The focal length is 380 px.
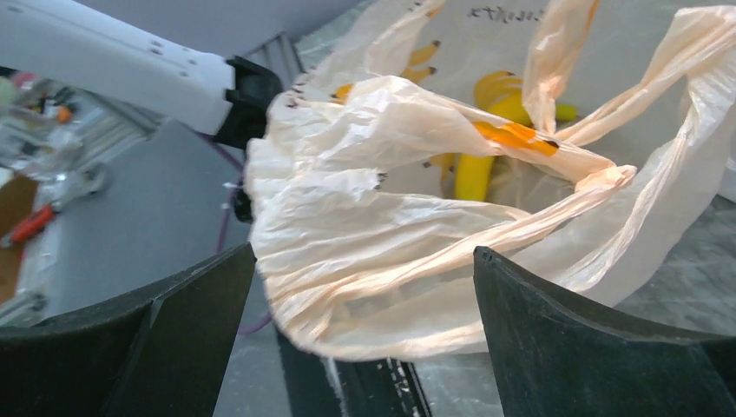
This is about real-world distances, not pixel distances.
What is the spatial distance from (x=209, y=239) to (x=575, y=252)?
45.1 centimetres

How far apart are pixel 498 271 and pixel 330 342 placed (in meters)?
0.096

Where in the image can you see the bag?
(409, 182)

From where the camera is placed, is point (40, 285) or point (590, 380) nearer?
point (590, 380)

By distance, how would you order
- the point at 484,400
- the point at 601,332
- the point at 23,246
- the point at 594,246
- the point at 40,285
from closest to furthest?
the point at 601,332 < the point at 594,246 < the point at 484,400 < the point at 40,285 < the point at 23,246

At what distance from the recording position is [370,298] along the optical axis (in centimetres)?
18.1

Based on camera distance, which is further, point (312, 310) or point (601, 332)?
point (312, 310)

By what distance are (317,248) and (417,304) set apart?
5.6 cm

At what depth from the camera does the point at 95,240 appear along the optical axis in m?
0.599

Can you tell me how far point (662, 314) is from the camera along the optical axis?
283 mm

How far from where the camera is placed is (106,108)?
0.632 meters

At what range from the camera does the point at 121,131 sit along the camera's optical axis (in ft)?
2.355

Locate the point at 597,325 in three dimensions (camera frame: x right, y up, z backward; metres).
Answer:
(0.043, -0.023, -0.072)

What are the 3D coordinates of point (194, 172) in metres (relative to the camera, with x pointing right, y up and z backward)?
(-0.274, 0.052, -0.572)

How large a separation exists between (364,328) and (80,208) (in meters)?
0.700

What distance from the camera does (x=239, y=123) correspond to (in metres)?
0.361

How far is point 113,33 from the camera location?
30.1 cm

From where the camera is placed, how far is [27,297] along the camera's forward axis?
0.583m
